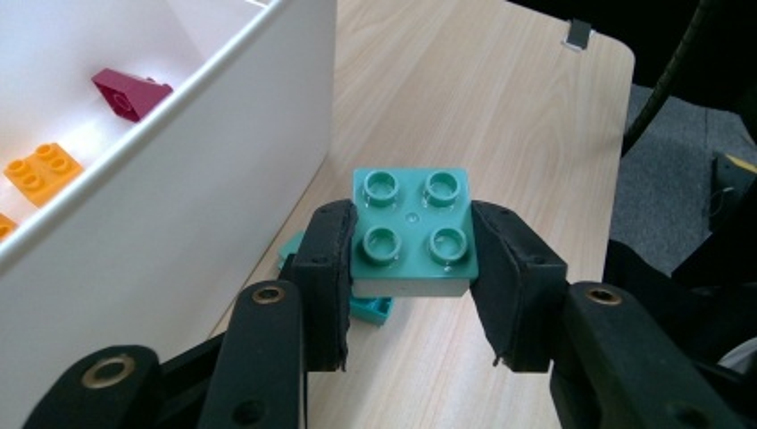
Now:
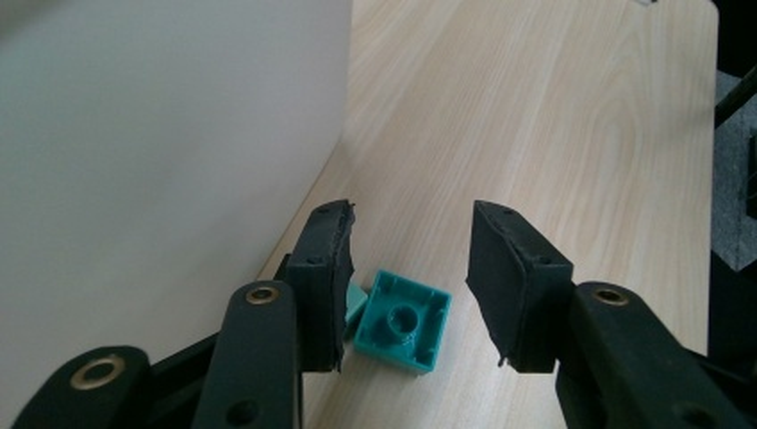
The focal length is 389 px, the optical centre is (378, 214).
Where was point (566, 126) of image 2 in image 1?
[505, 147]
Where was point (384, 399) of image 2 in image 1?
[355, 342]
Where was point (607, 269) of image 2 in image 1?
hidden
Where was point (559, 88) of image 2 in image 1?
[502, 117]
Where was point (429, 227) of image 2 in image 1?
hidden
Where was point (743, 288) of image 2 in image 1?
[649, 278]
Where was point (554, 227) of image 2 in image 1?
hidden
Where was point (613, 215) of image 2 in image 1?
[535, 215]
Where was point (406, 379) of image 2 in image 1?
[372, 329]
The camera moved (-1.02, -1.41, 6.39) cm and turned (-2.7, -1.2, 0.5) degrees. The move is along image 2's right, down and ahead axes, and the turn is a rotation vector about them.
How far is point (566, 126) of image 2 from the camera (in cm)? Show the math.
In image 1: (505, 147)
Lens distortion: small
Without the rotation = (505, 147) rotated by (2.7, 1.2, -0.5) degrees = (515, 126)
Shift in x = 515 − 566 = -51 px
Pixels from centre = 515 − 378 = 137 px
Depth = (focal length × move right − pixels from centre × move ahead) / shift = (389 × (-1.02) − 137 × 6.39) / (-51) = (-396.78 − 875.43) / (-51) = -1272.21 / (-51) = 24.9 cm
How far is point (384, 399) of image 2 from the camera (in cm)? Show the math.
In image 1: (355, 342)
Lens distortion: small
Without the rotation = (355, 342) rotated by (2.7, 1.2, -0.5) degrees = (364, 322)
Shift in y = 322 − 399 = -77 px
Pixels from centre = 322 − 214 = 108 px
Depth = (focal length × move down − pixels from centre × move ahead) / shift = (389 × (-1.41) − 108 × 6.39) / (-77) = (-548.49 − 690.12) / (-77) = -1238.61 / (-77) = 16.1 cm
